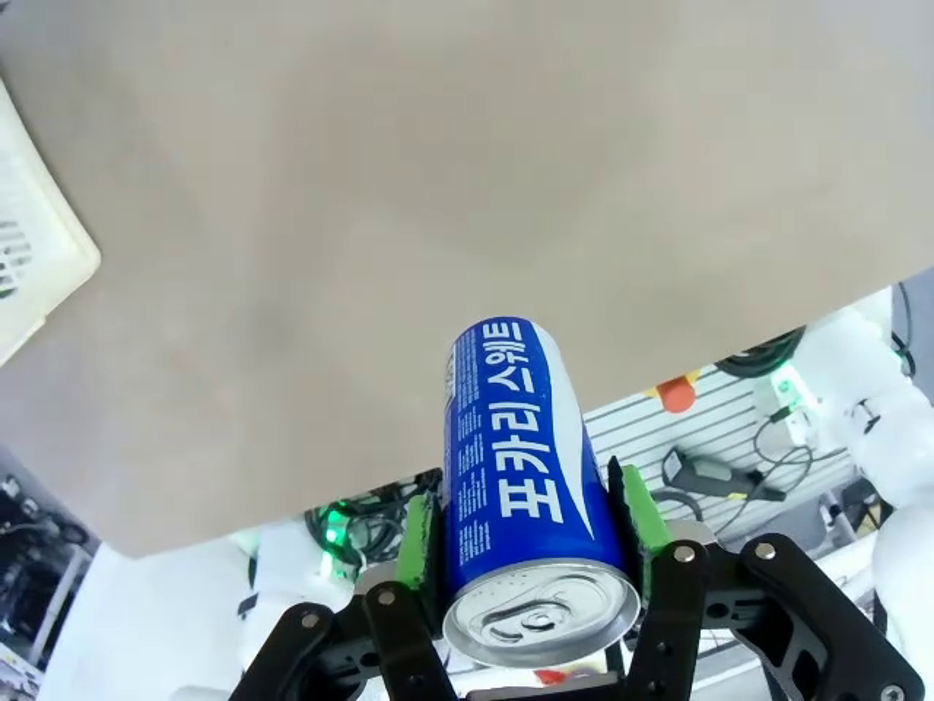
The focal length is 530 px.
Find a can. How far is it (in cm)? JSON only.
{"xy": [543, 592], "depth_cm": 10.7}
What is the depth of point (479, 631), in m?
0.114
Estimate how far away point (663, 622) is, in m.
0.082
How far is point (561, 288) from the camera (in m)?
0.407
